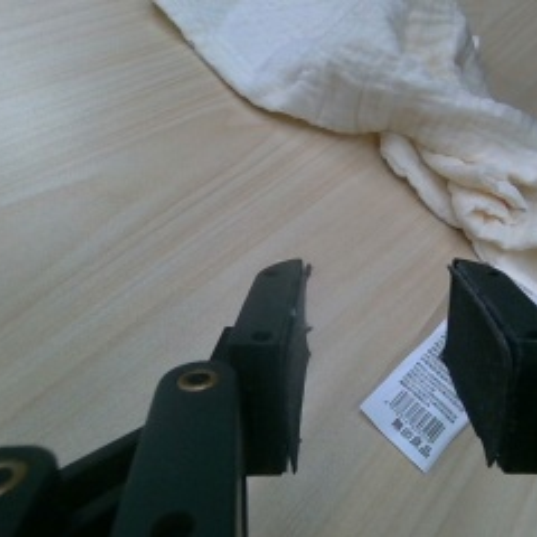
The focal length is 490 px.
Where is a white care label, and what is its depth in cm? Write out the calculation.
Position in the image: (412, 408)
Endpoints: (400, 364), (462, 426)
Apparent size = √((462 − 400)² + (426 − 364)²) = 88 px
Real size ≈ 2.9 cm
Distance from the camera = focal length × real size ÷ apparent size = 490 × 2.9 ÷ 88 = 16.1 cm
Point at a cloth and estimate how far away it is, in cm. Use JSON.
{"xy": [361, 66], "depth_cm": 22.7}
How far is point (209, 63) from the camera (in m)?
0.260
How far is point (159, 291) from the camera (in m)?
0.172
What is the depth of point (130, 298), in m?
0.168
